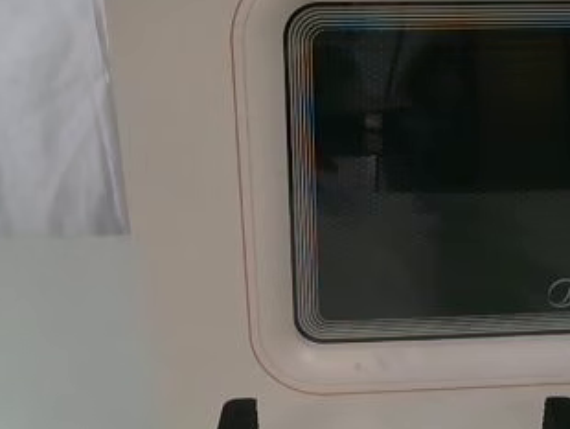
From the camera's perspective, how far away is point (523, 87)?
9.18 inches

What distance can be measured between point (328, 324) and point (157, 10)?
0.420 ft

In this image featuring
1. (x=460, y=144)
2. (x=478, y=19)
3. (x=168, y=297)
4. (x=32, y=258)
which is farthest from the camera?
(x=32, y=258)

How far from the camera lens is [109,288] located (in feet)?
1.597

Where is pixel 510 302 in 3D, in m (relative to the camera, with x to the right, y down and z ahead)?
(0.085, 0.033, 0.270)

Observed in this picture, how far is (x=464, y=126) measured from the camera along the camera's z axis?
0.240 meters

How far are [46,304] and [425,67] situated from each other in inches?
12.83

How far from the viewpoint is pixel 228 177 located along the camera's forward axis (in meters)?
0.246

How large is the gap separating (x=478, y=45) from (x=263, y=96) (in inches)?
2.80

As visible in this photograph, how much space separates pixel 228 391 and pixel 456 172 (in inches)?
4.66

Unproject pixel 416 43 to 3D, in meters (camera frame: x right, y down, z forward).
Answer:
(0.042, -0.055, 0.227)

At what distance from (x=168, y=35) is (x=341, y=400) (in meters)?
0.149

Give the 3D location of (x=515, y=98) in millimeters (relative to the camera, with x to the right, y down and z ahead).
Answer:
(77, -39, 235)

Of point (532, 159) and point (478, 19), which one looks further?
point (532, 159)

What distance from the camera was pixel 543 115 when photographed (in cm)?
23.8

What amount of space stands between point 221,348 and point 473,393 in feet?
0.320

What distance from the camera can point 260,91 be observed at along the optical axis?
0.233m

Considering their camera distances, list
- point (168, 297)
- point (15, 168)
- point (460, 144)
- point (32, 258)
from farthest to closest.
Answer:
point (15, 168), point (32, 258), point (168, 297), point (460, 144)

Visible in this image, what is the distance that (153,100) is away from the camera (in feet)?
0.768

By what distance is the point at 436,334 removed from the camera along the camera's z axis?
10.88 inches

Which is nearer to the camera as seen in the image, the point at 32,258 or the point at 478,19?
the point at 478,19

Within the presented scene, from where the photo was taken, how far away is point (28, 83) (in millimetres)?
588

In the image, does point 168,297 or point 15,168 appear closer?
point 168,297
